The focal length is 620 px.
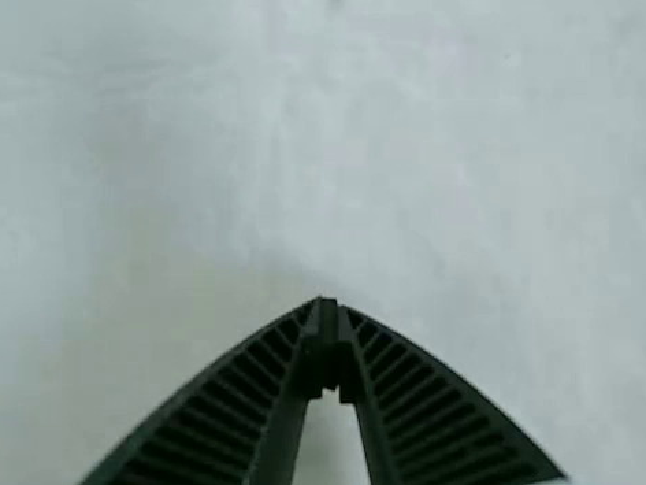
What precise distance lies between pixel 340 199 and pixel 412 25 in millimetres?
48

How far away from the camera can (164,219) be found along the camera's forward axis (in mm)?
169

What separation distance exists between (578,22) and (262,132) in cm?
8.3

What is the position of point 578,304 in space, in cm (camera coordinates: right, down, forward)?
(5.7, 1.4, 13.4)

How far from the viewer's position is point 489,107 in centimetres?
14.7

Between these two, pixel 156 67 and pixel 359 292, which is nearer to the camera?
pixel 359 292

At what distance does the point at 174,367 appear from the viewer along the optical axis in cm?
16.1

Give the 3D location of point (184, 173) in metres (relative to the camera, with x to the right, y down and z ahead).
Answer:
(-0.037, -0.019, 0.169)

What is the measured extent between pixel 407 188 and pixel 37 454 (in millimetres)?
118

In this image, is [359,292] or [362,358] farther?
[359,292]

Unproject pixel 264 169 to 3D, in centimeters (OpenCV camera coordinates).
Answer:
(-1.5, -1.9, 16.2)

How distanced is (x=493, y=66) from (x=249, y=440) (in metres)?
0.105

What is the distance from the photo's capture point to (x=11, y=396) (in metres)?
0.174

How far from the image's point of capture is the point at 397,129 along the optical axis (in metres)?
0.153

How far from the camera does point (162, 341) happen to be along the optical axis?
0.536 feet

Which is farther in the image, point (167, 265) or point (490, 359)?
point (167, 265)

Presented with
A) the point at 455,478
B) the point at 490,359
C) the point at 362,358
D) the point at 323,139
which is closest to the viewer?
the point at 455,478

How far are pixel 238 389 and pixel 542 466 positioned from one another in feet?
0.166

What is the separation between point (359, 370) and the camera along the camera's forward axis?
4.26 inches

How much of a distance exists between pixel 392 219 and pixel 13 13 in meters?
0.136

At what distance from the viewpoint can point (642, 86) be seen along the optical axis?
0.137 metres

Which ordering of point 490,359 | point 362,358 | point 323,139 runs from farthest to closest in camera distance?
point 323,139
point 490,359
point 362,358

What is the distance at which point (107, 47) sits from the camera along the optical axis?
183 millimetres
